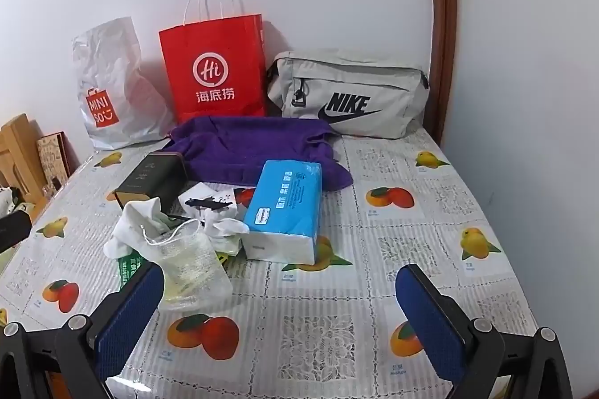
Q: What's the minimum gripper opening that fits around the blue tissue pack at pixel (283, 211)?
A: I'd estimate 8.9 centimetres.
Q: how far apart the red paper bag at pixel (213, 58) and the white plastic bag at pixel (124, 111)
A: About 24.3 centimetres, straight-line.
